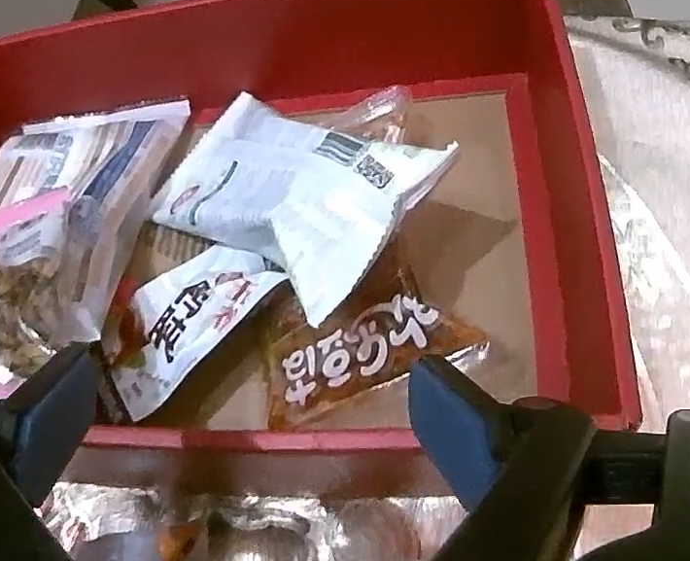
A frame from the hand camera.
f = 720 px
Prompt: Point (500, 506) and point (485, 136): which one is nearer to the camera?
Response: Point (500, 506) is in front.

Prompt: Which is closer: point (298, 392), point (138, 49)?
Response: Point (298, 392).

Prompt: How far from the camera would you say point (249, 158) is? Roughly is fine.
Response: That's 28 cm.

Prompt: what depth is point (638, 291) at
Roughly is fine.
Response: Approximately 26 cm.

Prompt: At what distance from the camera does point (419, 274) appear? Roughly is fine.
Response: Estimated at 28 cm.

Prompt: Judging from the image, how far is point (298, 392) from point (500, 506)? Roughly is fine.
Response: 18 cm

